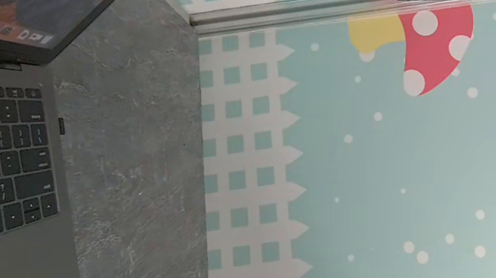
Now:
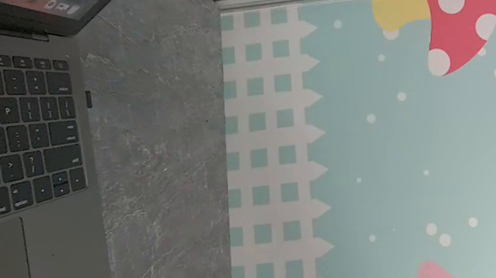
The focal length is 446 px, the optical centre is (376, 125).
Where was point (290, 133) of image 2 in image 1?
[268, 154]
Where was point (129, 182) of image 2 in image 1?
[103, 206]
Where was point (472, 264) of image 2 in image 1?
out of view
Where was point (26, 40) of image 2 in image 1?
out of view
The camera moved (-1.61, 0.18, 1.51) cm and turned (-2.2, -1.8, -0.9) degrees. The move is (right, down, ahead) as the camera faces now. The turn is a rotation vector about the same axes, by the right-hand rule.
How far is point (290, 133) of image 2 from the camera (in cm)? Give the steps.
Same point in image 1: (268, 154)
Lens distortion: small
Corrected for the turn = (268, 154) rotated by (2.2, 1.8, 0.9) degrees = (283, 135)
Shift in x = 283 - 290 = -7 px, too small to triangulate
Estimated depth: about 78.2 cm
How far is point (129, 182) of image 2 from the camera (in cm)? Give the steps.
Same point in image 1: (103, 206)
Lens distortion: small
Corrected for the turn = (103, 206) rotated by (2.2, 1.8, 0.9) degrees = (122, 183)
Shift in x = 122 - 129 = -7 px, too small to triangulate
Estimated depth: about 45.4 cm
